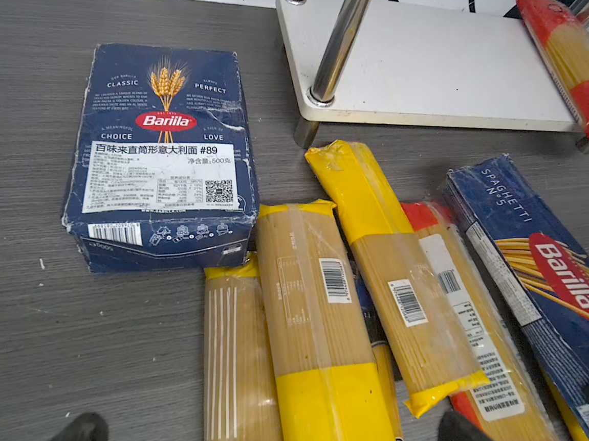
> What's the minimum gripper opening that fits around the wide navy Barilla box at x=159, y=207? (Unit: cm) Round it.
14
> Guess the length of the wide navy Barilla box at x=159, y=207. (Unit: cm) Round it.
21
> Depth of the wide navy Barilla box at x=159, y=207 from the viewer? (Unit: cm) Round it.
26
